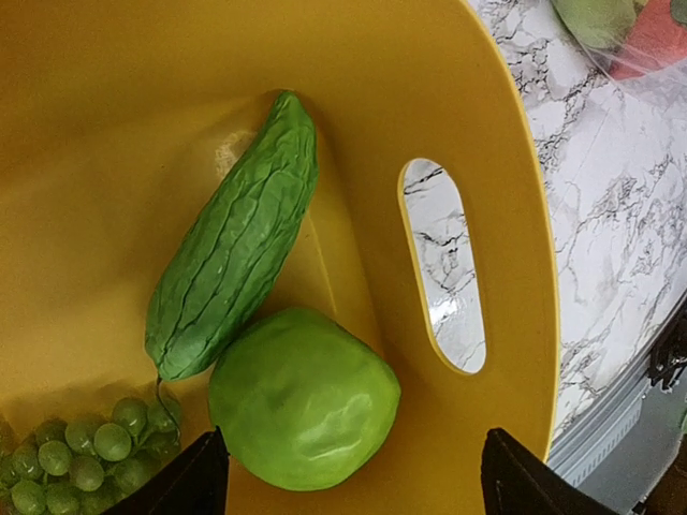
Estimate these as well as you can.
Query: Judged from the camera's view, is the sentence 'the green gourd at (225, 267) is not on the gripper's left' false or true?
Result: False
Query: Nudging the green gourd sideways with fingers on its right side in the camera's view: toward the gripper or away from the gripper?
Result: Away from the gripper
